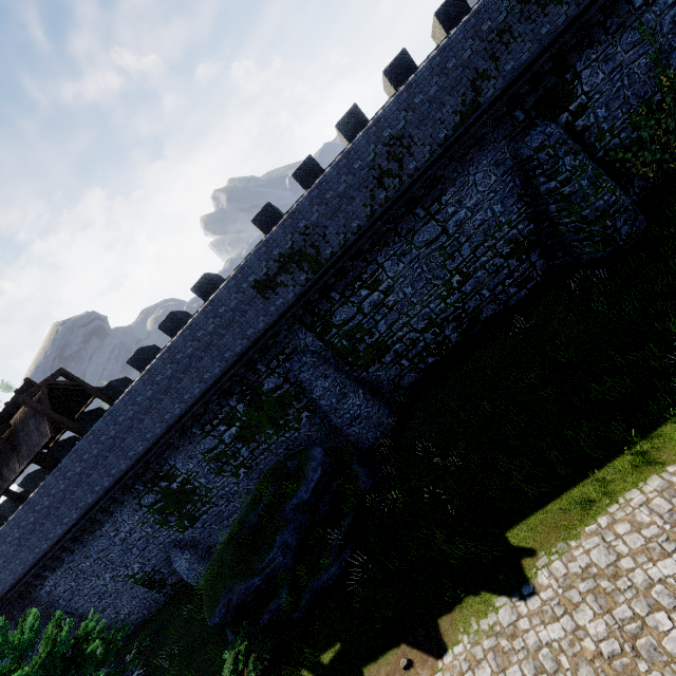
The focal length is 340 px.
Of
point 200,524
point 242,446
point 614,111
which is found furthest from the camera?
point 200,524

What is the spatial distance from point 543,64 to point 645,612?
1628 cm

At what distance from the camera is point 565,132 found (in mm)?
12938

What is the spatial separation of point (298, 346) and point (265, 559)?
883 cm

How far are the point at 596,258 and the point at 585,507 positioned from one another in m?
10.1

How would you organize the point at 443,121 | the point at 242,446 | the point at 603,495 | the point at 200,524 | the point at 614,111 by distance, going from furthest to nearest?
the point at 200,524 > the point at 242,446 > the point at 614,111 > the point at 443,121 > the point at 603,495

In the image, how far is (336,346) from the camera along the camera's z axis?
1619 centimetres

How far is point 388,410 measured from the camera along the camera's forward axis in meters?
16.8

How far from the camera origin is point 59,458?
21609 millimetres

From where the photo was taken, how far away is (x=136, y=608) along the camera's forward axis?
22406 mm

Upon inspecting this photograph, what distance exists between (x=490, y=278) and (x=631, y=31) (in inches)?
383

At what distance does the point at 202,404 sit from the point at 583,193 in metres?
18.4

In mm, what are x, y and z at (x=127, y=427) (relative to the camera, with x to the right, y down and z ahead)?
(-10131, 4291, 16250)

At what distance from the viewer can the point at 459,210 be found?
14234 millimetres

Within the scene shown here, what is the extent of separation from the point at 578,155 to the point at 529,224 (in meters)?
2.85

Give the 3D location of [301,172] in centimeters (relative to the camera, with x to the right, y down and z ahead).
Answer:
(-177, -805, 1645)

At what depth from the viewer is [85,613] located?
22.1 meters

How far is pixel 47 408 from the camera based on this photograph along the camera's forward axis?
16625mm

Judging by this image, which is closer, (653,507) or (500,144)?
(653,507)

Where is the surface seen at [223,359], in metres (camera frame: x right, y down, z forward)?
(-5.20, 0.98, 15.34)

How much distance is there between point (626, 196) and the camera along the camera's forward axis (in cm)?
1321

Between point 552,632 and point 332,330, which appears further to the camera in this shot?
point 332,330

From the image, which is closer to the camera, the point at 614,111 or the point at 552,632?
the point at 552,632
